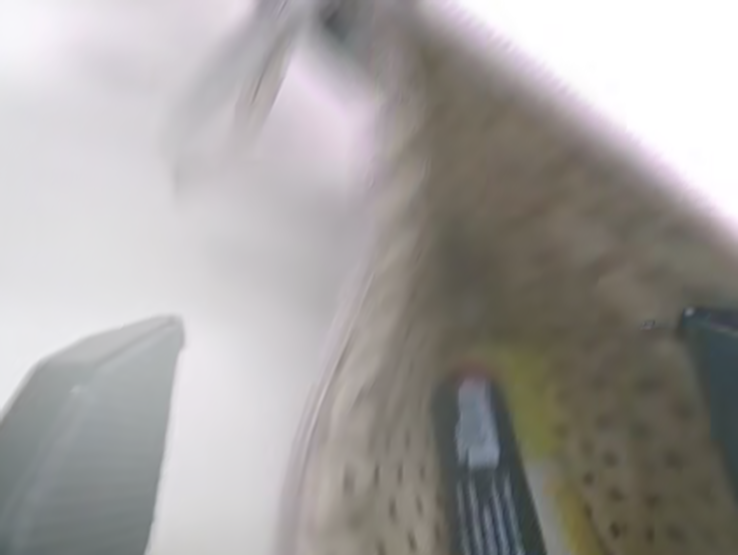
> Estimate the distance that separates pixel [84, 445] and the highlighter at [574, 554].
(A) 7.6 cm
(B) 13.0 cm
(B)
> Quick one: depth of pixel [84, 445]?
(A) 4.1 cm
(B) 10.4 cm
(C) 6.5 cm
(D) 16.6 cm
(C)
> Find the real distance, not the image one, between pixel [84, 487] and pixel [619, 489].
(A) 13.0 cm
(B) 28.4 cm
(A)
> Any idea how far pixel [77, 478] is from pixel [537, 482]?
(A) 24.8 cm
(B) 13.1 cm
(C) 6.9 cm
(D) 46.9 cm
(B)
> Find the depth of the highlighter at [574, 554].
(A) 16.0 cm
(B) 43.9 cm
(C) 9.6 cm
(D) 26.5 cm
(A)
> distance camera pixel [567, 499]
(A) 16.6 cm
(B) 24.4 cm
(A)
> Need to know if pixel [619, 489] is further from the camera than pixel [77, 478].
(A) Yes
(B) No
(A)
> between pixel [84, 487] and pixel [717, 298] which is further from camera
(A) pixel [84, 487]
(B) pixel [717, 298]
(B)
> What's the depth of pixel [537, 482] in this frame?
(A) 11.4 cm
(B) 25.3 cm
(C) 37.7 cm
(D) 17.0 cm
(D)
